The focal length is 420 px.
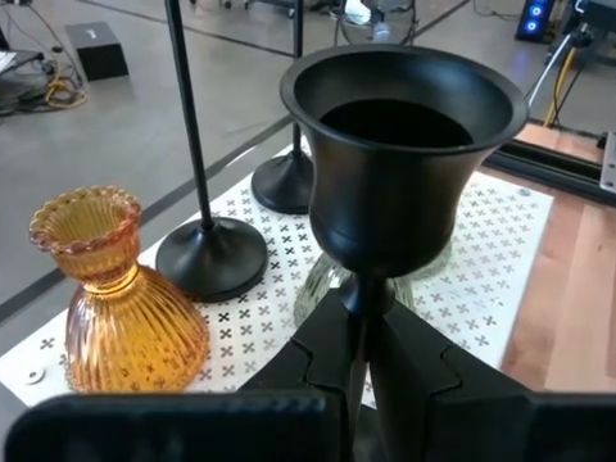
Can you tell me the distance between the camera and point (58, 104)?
2.70m

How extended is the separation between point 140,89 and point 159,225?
147.6 centimetres

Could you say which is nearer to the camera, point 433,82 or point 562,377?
point 433,82

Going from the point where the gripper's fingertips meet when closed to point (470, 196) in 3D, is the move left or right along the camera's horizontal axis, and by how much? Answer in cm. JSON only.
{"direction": "right", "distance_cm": 11.8}

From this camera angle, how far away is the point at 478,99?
0.272 ft

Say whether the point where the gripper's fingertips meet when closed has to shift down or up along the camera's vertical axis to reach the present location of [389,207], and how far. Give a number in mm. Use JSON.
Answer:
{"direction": "up", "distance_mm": 24}

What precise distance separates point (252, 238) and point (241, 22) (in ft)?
12.91

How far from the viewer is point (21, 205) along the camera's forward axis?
1.93 metres

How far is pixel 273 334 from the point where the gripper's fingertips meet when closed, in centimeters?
13.2

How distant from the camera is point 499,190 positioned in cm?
34.1

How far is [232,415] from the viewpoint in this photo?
1.38 inches

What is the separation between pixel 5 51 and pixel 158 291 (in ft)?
11.99

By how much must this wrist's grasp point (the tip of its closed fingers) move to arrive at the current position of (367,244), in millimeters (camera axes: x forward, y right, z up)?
(-30, -2, 17)

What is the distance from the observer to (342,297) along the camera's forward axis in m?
0.10

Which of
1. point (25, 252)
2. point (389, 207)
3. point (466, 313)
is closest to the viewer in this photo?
point (389, 207)

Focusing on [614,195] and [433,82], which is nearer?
[433,82]

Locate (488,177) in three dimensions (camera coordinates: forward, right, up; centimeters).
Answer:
(35.4, 15.6, 4.6)

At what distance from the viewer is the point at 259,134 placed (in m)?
2.39

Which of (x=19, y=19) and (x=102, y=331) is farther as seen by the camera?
(x=19, y=19)

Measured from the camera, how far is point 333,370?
64 millimetres

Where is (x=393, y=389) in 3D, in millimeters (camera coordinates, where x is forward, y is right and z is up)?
(77, 16, -30)

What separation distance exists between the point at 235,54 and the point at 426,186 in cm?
355.1

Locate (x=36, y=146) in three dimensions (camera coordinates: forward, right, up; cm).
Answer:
(231.1, -148.7, 46.1)

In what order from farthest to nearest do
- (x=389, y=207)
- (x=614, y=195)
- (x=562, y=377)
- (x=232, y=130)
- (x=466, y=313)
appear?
(x=232, y=130) > (x=614, y=195) > (x=562, y=377) > (x=466, y=313) > (x=389, y=207)

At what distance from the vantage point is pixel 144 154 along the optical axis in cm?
228.3

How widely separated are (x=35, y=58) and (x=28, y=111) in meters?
0.61

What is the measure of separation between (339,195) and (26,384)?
0.22 meters
